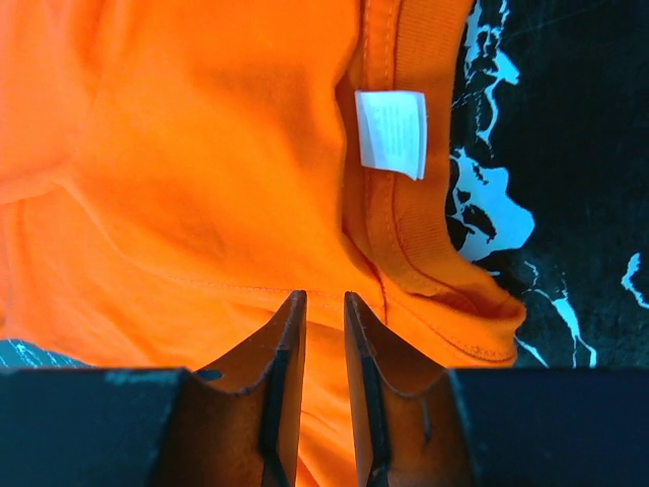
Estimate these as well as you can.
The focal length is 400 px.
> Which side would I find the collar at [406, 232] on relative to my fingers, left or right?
right
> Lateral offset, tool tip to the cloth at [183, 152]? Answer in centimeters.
left by 6.1cm
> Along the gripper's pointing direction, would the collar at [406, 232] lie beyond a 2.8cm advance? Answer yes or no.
no
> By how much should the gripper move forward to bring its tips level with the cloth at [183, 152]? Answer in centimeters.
6.1cm
